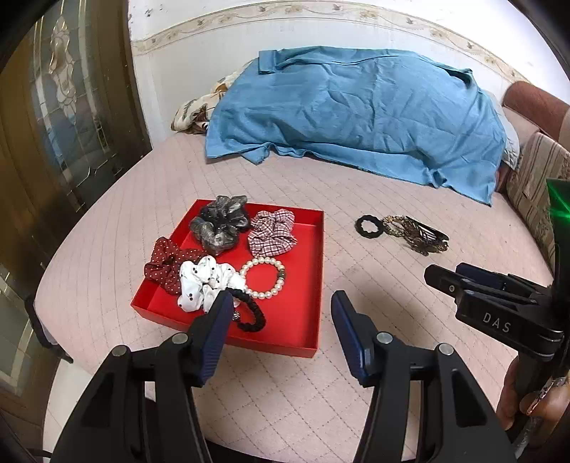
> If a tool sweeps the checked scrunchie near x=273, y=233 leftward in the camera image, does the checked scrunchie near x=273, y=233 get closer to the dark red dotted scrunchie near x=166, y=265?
yes
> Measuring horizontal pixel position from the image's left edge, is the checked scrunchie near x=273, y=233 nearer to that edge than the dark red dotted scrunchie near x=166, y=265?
no
